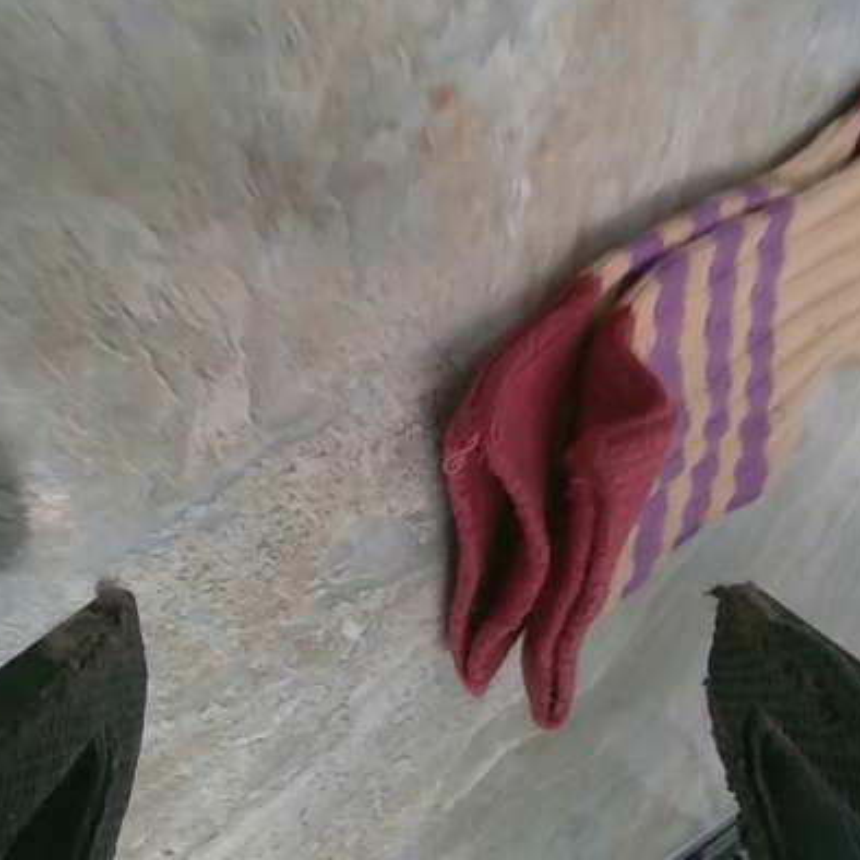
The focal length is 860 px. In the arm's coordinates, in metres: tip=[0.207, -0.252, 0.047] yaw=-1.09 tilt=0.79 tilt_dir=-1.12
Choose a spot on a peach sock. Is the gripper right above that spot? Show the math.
Peach sock: pixel (703, 404)
Where the gripper would land: (225, 479)
Offset right in the picture ≈ 0.113 m
Offset up in the picture ≈ -0.033 m (measured in the arm's xy plane; from this camera angle, the point appears above the landing spot)
Picture right, in the arm's axes = (cos(yaw), sin(yaw)) = (cos(-1.09), sin(-1.09)) = (0.462, -0.887)
Picture up, in the arm's axes = (-sin(yaw), cos(yaw)) = (0.887, 0.462)
Move = offset right × picture right + offset up × picture up = 0.113 × (0.462, -0.887) + (-0.033) × (0.887, 0.462) = (0.023, -0.115) m
Target = tip + move = (0.207, -0.252) + (0.023, -0.115) = (0.230, -0.367) m
Length of the move = √(0.023² + (-0.115)²) = 0.117 m
Lined up (within 0.02 m)? 0.117 ≥ 0.02, so no
